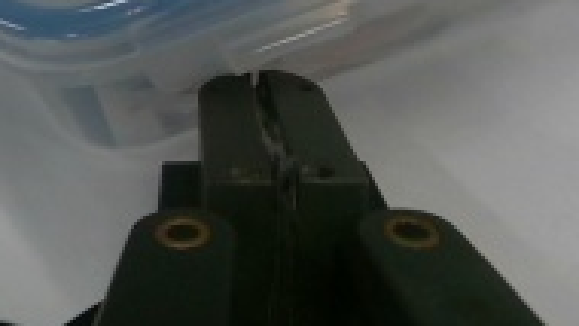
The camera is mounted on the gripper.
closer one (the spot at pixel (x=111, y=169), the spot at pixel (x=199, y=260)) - the spot at pixel (x=199, y=260)
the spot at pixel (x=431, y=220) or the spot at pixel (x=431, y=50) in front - the spot at pixel (x=431, y=220)
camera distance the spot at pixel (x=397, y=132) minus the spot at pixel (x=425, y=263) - 6.0 centimeters
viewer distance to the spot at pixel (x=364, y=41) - 12.4 centimeters
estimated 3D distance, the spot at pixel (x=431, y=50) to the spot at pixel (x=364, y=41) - 1.8 centimeters
